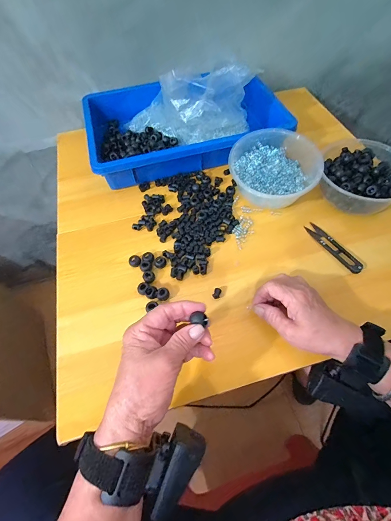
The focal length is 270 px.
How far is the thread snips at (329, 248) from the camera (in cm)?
40.5
